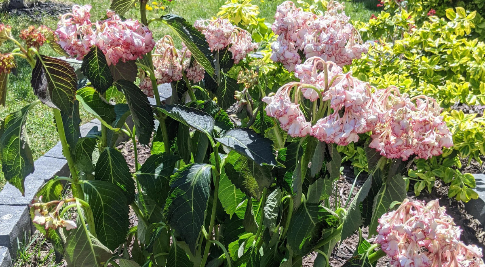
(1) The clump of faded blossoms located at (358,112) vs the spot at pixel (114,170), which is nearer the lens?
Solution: The clump of faded blossoms located at (358,112)
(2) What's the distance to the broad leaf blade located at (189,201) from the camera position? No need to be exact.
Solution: Around 109 centimeters
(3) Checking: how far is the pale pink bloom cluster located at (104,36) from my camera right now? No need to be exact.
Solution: Around 103 centimeters
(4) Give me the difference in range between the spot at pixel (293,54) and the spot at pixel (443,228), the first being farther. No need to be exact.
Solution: Around 21 centimeters
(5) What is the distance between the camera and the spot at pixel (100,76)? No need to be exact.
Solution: Around 105 centimeters
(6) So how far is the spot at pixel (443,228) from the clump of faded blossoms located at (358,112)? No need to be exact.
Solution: Around 21 centimeters
